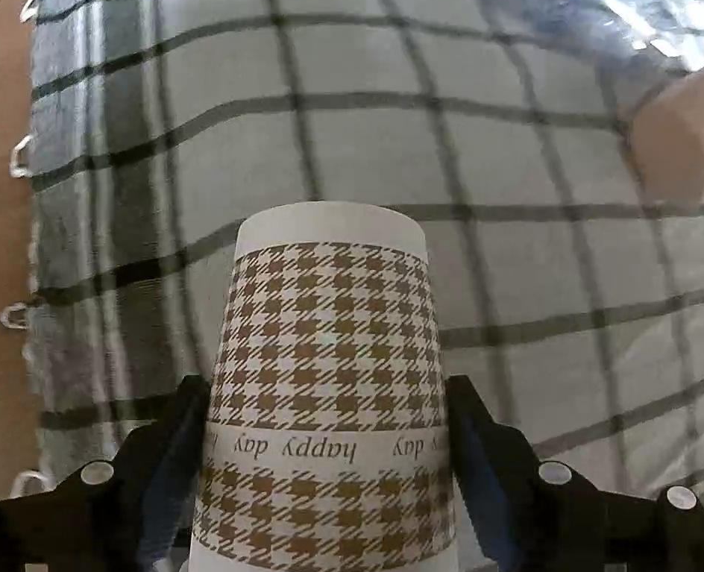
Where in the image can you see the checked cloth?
[331, 77]

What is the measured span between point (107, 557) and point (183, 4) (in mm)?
240

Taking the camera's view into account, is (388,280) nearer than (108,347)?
Yes

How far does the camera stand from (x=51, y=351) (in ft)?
0.516

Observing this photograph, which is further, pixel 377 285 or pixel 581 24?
pixel 581 24

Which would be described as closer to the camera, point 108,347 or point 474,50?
point 108,347

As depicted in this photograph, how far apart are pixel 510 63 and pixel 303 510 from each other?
23.3 centimetres

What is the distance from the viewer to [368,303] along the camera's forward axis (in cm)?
9.5

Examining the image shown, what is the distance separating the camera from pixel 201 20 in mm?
193

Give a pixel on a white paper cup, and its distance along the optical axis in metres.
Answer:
[327,420], 0.084 metres

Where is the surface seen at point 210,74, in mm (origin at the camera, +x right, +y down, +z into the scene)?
(-64, -97, 187)

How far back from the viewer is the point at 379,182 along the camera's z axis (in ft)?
0.624

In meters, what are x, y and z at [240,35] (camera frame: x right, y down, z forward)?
(-0.053, -0.122, 0.194)

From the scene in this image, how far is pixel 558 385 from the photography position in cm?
18.8

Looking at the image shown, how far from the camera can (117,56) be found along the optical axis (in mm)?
183

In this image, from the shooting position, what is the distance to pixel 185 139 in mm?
180

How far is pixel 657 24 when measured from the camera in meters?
0.181

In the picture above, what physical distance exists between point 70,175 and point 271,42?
0.113 metres

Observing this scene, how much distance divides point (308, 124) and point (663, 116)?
0.180 metres
